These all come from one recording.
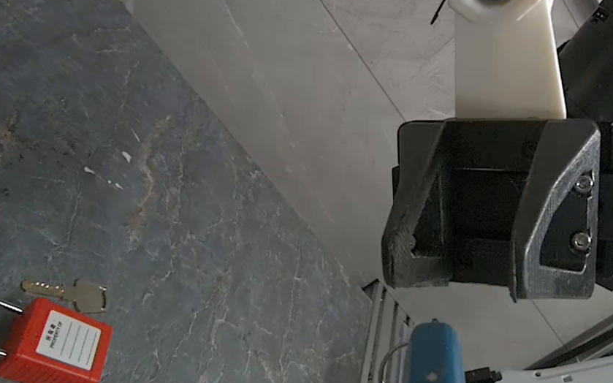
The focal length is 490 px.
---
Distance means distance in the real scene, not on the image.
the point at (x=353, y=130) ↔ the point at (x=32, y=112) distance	36.2 cm
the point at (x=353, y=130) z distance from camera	68.7 cm
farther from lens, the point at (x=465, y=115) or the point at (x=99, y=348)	the point at (x=99, y=348)
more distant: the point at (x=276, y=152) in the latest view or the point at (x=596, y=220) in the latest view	the point at (x=276, y=152) in the latest view
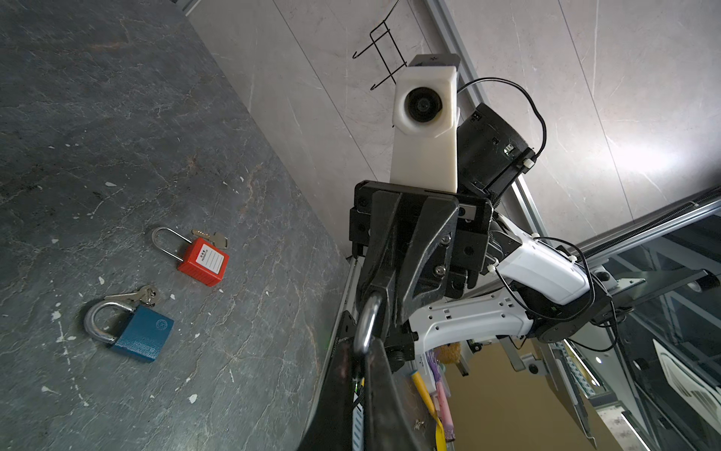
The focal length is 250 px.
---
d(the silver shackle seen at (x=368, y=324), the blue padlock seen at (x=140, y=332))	24.7 cm
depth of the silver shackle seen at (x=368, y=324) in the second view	9.2 cm
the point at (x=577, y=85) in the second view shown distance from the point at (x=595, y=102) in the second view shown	5.6 cm
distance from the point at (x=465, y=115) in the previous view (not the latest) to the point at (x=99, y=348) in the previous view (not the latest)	26.0 cm
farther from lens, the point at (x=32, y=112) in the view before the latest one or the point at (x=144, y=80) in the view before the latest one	the point at (x=144, y=80) in the view before the latest one
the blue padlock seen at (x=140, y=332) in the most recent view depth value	22.4 cm
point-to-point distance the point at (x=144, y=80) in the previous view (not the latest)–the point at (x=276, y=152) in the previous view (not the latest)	19.6 cm
